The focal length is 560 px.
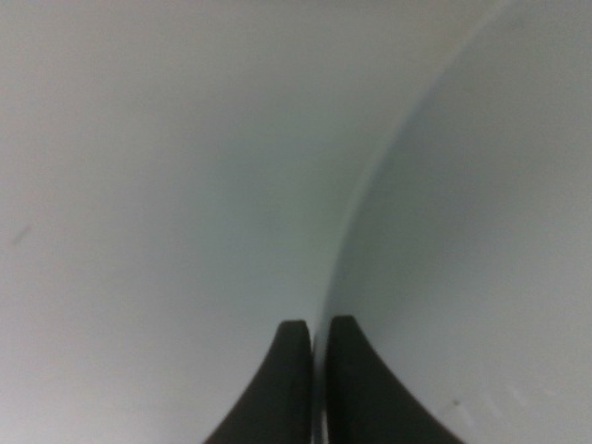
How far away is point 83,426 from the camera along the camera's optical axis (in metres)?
0.14

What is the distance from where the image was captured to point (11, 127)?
0.398 ft

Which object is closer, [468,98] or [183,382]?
[468,98]

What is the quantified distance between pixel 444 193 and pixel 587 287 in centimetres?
4.7

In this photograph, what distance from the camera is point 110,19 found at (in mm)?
117

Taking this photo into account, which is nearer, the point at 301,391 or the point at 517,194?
the point at 301,391

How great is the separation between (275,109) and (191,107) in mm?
19

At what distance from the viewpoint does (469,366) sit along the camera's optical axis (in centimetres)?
14.2

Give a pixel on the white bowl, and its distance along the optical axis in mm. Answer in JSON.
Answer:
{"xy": [527, 247], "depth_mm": 136}

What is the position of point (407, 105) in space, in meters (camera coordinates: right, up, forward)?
(0.026, 0.028, 0.132)

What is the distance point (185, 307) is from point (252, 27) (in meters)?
0.07

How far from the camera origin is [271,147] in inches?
5.09

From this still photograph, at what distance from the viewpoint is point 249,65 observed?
124 millimetres

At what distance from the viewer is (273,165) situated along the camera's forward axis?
0.13 m

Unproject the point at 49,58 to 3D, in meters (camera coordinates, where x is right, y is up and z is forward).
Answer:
(-0.051, 0.034, 0.118)

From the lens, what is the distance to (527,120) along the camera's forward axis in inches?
5.02

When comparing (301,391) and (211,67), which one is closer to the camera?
(301,391)

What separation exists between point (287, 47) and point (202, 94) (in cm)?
2.1
